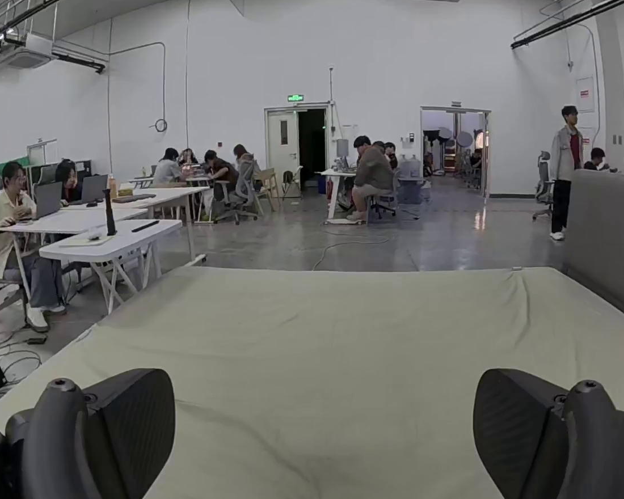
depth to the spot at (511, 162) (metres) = 6.44
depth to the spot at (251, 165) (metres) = 4.78
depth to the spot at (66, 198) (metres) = 2.31
